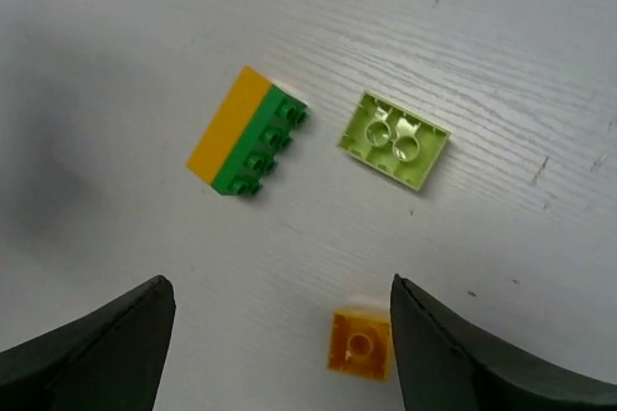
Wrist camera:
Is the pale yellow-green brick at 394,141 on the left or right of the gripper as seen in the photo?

right

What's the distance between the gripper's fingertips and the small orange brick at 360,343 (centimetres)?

roughly 11.8 centimetres

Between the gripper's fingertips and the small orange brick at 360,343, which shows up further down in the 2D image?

the small orange brick at 360,343

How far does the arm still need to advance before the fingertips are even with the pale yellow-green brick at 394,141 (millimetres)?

roughly 106 millimetres

